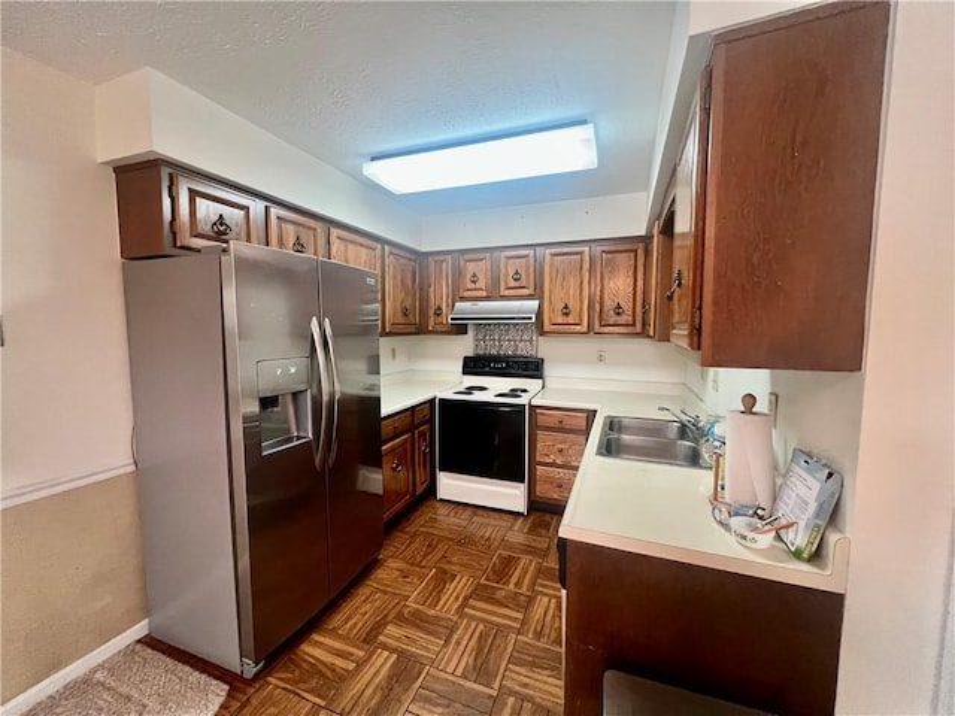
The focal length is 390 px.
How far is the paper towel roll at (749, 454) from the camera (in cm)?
115.6
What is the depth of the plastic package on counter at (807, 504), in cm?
97.3
